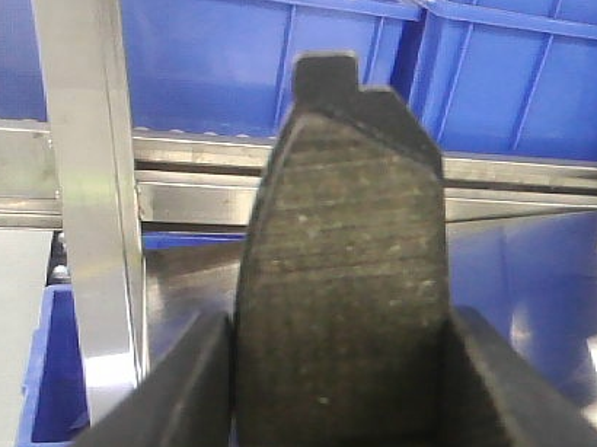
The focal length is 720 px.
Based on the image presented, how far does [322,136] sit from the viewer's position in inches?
4.10

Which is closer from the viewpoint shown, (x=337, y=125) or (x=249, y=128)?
(x=337, y=125)

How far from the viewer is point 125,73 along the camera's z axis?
1.976 ft

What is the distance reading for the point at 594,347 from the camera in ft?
1.823

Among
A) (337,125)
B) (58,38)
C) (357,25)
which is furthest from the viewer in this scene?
(357,25)

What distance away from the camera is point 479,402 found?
0.301 feet

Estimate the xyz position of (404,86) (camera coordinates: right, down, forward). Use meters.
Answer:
(0.122, -0.158, 0.818)

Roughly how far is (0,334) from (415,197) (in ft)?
6.450

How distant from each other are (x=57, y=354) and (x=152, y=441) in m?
1.125

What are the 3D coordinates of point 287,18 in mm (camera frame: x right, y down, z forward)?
(-12, -214, 737)

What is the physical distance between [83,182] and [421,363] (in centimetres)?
56.5

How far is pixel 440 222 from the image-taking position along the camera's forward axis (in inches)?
4.27

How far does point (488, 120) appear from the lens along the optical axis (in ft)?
2.646

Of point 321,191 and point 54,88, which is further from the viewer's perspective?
point 54,88

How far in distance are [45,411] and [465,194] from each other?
0.691m

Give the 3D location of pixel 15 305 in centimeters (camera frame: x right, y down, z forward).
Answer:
(-75.8, 21.6, 200.7)

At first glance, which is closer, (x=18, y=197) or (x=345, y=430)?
(x=345, y=430)

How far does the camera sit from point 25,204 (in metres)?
0.695

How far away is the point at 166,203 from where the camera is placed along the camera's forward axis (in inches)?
26.52

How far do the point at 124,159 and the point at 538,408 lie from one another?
1.911 ft

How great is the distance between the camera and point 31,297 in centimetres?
203.1

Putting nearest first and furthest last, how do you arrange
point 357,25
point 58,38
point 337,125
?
point 337,125 → point 58,38 → point 357,25
